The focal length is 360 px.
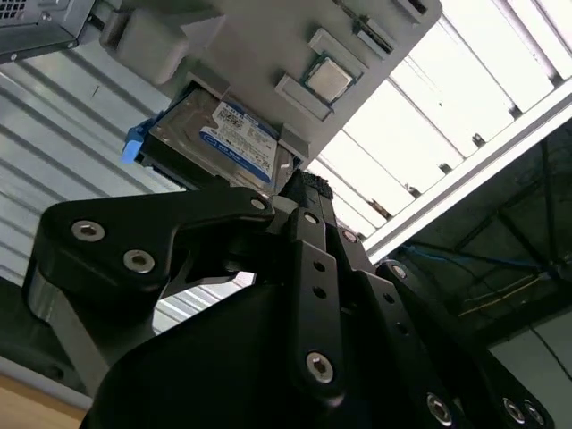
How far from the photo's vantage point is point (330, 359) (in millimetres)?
66

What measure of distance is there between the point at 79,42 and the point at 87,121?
0.075 metres

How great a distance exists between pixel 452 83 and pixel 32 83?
40.2cm

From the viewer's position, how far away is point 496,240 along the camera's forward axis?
135.7 cm

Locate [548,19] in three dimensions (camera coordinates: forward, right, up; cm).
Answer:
(29.5, 22.2, 16.3)

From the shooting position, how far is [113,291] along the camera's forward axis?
0.067 meters

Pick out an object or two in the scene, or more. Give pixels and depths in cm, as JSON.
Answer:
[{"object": "chip", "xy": [326, 78], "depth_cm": 31.1}, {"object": "holder", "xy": [267, 44], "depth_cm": 30.7}, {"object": "disk", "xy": [233, 137], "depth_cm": 26.6}]

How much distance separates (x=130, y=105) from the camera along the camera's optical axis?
1.147ft

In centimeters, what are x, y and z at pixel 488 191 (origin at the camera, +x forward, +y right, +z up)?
(126.1, 73.1, 7.6)

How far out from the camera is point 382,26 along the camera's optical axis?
11.61 inches

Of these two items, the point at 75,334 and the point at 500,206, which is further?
the point at 500,206

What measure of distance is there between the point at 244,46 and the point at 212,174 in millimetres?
157

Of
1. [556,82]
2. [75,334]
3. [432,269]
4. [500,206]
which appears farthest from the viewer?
[432,269]

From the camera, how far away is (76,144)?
37.4 centimetres

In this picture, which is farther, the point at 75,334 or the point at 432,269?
the point at 432,269

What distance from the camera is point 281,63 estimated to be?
315 millimetres

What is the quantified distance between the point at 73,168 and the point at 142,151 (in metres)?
0.238

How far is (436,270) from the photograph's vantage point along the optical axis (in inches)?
56.26
